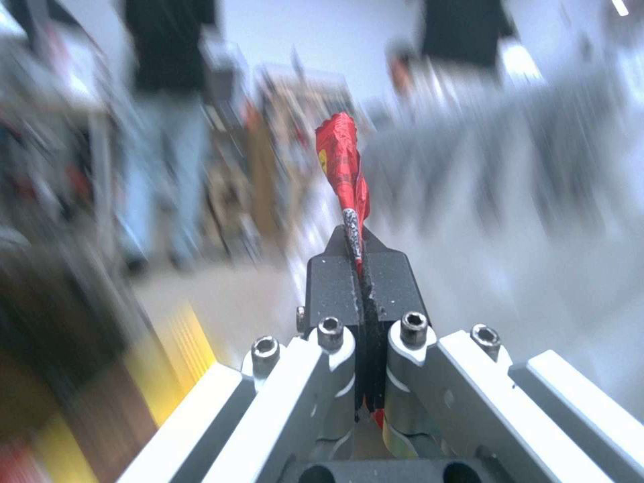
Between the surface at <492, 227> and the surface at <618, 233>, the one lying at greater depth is the surface at <492, 227>.
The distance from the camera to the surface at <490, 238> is 32.2 cm.
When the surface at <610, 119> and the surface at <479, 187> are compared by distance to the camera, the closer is the surface at <610, 119>.
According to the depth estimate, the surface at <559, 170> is 27.7 cm from the camera.
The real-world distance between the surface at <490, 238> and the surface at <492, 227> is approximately 0.8 cm.
